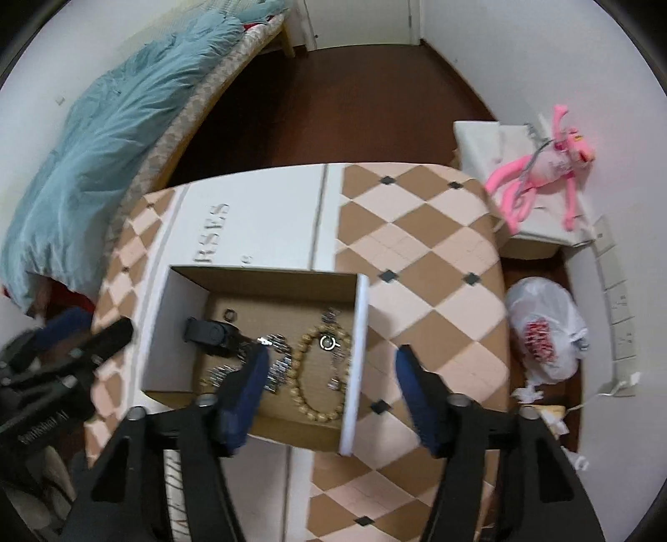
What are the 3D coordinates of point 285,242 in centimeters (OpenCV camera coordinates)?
(-5.0, -4.4, 27.3)

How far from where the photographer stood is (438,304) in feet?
0.73

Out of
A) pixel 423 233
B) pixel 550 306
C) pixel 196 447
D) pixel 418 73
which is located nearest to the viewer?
pixel 196 447

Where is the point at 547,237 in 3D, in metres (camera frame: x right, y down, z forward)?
(0.547, -0.116, 0.472)

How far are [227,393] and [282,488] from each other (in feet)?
0.62

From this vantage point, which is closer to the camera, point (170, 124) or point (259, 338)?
point (259, 338)

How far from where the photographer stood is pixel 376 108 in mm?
1018

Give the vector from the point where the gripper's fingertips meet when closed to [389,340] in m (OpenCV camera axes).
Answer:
(0.050, 0.013, 0.091)

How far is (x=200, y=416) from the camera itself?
2.58 inches

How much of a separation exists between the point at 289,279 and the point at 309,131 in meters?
1.06

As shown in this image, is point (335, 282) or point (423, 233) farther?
point (423, 233)

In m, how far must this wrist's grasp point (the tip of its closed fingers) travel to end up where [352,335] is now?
0.10

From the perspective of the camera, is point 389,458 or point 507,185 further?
point 507,185

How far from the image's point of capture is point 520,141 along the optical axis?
0.55m

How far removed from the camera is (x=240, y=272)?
19.6 cm

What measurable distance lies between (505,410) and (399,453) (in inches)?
4.25

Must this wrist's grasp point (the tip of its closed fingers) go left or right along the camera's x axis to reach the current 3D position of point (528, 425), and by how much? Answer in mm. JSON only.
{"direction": "right", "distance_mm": 62}

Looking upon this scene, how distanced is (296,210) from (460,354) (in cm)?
23.0

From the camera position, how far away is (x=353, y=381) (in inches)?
5.76

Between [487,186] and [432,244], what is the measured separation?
448 mm

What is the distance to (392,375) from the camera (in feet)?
0.69

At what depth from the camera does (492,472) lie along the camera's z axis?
0.511 feet

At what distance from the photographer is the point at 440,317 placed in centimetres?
21.9

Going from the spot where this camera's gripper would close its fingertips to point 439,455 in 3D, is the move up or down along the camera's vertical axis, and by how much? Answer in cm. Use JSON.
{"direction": "down", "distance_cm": 1.7}

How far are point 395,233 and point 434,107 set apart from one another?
1179mm

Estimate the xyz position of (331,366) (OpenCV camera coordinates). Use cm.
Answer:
(0.0, 7.3, 21.8)

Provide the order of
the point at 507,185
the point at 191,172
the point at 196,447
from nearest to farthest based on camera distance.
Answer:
1. the point at 196,447
2. the point at 507,185
3. the point at 191,172
